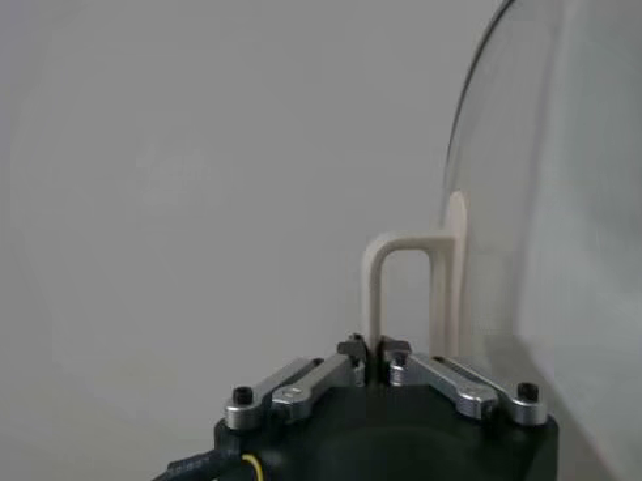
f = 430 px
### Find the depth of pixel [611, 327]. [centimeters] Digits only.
31.9

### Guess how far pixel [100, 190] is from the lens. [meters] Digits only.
0.581

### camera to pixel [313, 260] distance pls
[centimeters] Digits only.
57.0

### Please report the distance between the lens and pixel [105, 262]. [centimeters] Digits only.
60.7

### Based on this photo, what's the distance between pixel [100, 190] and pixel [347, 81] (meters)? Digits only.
0.350

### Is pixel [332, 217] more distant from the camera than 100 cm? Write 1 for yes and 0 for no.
0

